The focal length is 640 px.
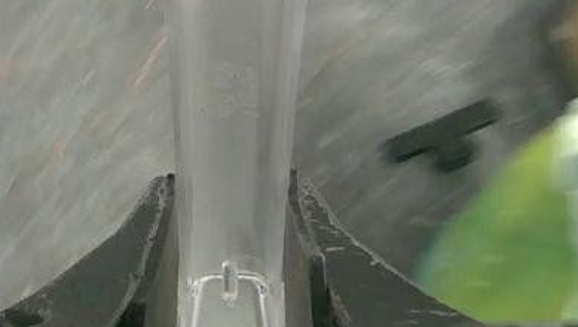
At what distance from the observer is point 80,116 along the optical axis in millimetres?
557

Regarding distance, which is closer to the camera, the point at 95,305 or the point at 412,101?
the point at 95,305

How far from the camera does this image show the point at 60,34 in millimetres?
570

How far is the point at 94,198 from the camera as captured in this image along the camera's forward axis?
0.55 meters

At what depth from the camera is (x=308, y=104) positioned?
558 mm

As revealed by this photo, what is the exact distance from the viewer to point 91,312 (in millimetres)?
73

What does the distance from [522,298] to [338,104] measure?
10.46 inches

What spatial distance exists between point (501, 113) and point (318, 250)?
1.606 feet

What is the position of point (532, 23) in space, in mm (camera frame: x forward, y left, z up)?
(570, -213, 124)

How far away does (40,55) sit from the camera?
567 millimetres

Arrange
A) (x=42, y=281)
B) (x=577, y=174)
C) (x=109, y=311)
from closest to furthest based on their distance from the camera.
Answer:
1. (x=109, y=311)
2. (x=577, y=174)
3. (x=42, y=281)

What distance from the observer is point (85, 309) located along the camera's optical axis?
0.244 ft

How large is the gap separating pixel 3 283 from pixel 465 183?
39.6 centimetres

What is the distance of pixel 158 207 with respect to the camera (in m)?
0.12

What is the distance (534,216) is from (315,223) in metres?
0.26

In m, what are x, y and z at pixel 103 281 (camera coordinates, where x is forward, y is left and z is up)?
(0.086, 0.025, -0.016)

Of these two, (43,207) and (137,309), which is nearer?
(137,309)

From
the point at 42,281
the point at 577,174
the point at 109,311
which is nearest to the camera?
the point at 109,311

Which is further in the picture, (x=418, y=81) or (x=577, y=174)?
(x=418, y=81)

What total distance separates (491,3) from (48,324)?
0.57 m

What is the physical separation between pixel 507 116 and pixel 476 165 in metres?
0.05

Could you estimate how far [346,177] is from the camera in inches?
21.60

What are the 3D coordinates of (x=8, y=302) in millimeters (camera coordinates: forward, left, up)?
(532, 236, -116)
